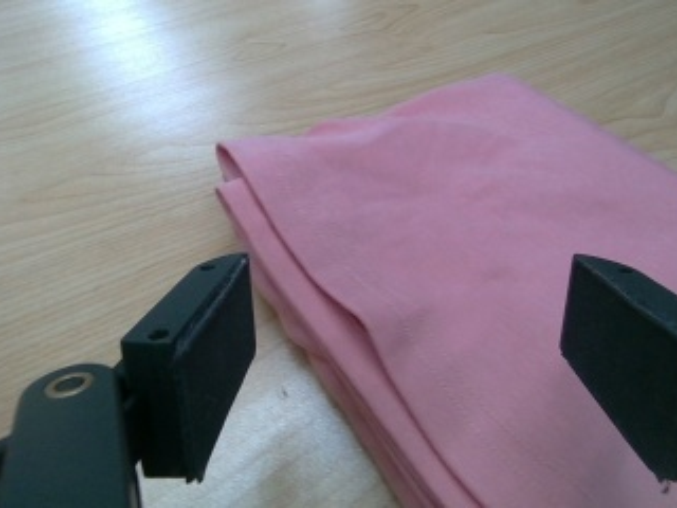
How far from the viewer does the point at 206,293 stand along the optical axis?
8.3 centimetres

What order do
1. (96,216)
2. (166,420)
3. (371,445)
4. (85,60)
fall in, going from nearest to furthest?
(166,420) < (371,445) < (96,216) < (85,60)

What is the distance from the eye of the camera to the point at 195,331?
0.241ft

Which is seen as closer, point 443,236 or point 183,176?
point 443,236

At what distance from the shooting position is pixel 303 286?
5.45 inches

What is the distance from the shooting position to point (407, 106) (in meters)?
0.209

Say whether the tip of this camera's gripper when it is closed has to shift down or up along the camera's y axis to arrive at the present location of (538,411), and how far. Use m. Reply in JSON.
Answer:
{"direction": "down", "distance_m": 0.033}

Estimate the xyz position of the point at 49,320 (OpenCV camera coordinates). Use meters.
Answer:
(-0.096, 0.022, 0.158)

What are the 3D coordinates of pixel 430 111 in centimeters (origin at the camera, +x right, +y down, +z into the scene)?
(4.2, -6.5, 20.4)

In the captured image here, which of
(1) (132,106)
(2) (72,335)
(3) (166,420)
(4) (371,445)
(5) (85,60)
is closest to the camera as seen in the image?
(3) (166,420)

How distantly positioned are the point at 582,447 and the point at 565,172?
104 millimetres

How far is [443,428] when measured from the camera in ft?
0.368

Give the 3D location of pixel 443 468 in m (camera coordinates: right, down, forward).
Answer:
(0.025, 0.051, 0.108)

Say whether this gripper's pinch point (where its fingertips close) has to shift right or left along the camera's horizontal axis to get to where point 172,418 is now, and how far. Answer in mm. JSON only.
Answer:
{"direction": "left", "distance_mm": 43}

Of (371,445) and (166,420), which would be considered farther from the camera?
(371,445)

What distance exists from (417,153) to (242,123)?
91 mm

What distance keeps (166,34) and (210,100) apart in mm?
73

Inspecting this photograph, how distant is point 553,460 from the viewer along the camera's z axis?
10.3 centimetres

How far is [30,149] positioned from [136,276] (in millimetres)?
92

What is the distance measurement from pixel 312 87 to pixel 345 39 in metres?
0.053

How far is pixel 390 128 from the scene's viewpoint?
182 millimetres

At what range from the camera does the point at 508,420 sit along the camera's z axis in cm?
11.2

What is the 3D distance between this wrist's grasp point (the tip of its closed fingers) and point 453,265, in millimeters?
41

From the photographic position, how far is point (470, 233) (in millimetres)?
156

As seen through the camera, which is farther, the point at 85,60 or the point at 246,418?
the point at 85,60

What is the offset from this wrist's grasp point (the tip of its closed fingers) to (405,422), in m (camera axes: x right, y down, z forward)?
(-0.001, 0.036, 0.004)

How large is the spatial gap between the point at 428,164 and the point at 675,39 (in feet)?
0.755
